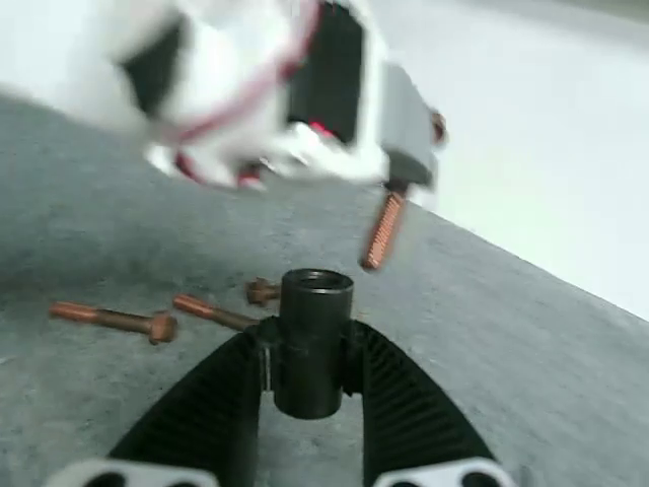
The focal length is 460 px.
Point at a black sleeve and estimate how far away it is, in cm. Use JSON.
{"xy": [316, 296], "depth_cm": 11.1}
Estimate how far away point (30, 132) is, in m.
0.468
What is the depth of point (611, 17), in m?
0.369
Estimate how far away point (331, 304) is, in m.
0.112
